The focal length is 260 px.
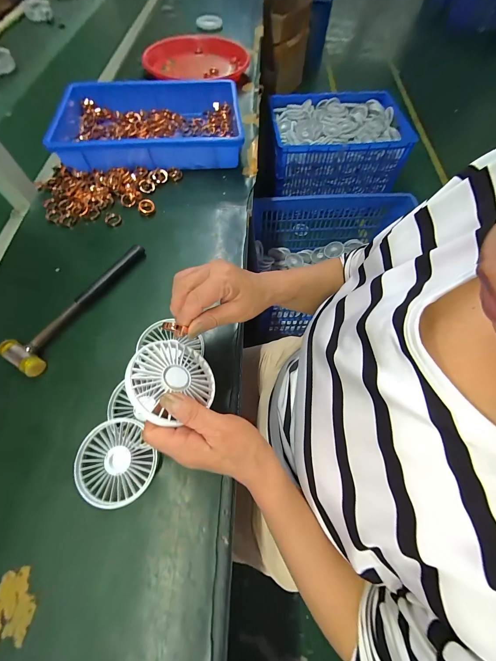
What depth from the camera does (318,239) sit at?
1.191m

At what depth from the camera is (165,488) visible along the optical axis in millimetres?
298

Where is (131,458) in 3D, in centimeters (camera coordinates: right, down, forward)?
(-13.4, 14.7, 29.5)

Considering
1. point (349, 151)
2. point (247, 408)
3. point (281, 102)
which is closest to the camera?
point (247, 408)

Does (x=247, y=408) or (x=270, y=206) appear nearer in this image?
(x=247, y=408)

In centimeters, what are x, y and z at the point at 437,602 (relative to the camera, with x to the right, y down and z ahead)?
(11.4, 16.4, 15.5)

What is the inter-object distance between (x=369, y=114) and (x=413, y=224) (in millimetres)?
1667

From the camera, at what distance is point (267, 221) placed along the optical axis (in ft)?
3.552

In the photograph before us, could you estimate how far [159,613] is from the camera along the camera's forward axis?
9.90 inches

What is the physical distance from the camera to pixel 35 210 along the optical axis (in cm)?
45.0

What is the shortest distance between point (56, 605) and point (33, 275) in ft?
1.565

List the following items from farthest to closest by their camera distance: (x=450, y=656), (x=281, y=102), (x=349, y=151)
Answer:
(x=281, y=102), (x=349, y=151), (x=450, y=656)

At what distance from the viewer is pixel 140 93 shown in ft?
1.878

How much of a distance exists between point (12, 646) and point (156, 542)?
14.0 centimetres

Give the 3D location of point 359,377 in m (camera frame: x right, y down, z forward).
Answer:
(0.094, 0.040, 0.217)

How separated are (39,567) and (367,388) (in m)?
0.373

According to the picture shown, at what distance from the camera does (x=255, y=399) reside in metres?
0.549

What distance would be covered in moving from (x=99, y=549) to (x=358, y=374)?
0.326 meters

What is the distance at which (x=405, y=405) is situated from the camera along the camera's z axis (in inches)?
7.07

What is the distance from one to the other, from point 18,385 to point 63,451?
0.351 ft

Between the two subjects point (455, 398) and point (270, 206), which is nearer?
point (455, 398)

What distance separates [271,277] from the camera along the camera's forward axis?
31.0 centimetres

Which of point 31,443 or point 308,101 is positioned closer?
point 31,443
